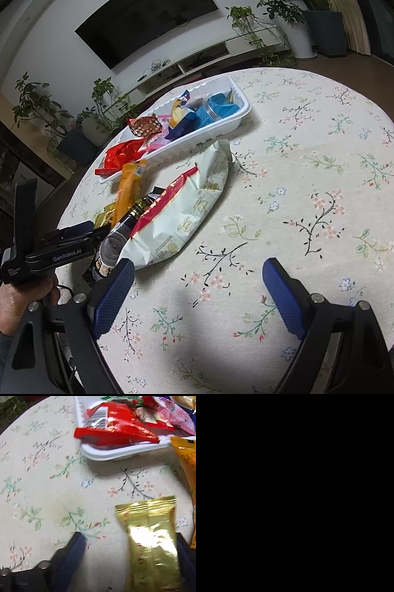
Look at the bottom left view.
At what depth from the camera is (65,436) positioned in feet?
0.66

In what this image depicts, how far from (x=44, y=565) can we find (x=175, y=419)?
21.5 cm

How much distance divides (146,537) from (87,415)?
182 mm

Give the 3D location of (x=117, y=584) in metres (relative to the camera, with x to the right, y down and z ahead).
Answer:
(0.012, 0.072, 0.102)

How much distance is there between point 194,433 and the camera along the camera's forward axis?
15.2cm

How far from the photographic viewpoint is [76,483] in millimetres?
156

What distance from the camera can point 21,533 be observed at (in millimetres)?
138

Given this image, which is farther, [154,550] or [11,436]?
[11,436]

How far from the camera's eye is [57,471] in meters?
0.17

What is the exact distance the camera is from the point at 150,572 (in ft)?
0.30

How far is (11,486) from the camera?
0.563ft

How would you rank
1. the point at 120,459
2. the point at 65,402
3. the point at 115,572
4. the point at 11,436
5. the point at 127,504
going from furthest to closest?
the point at 65,402 → the point at 11,436 → the point at 120,459 → the point at 127,504 → the point at 115,572

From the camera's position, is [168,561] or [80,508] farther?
[80,508]

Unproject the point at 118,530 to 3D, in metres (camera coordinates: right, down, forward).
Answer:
(0.017, 0.031, 0.124)

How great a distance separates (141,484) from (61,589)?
0.380 feet

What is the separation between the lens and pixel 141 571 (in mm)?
94

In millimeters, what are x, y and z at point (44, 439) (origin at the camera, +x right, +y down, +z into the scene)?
(-84, -82, 208)

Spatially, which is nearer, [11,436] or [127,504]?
[127,504]

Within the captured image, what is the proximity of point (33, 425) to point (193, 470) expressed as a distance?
10.54 inches

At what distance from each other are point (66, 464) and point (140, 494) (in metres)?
0.09

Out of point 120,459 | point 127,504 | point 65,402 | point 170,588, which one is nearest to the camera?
point 170,588

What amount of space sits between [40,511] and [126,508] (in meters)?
0.09

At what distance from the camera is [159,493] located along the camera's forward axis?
0.441 ft
